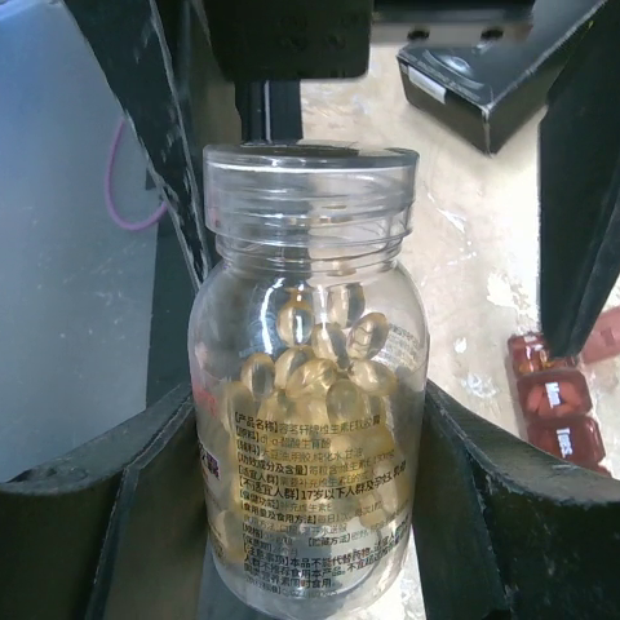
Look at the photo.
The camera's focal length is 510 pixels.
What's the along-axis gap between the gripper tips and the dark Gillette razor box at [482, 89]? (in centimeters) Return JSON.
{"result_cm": 27.4}
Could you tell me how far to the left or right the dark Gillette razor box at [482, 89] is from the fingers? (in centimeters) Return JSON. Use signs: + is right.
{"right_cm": 11.9}
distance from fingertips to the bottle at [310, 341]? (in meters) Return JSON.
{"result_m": 0.058}
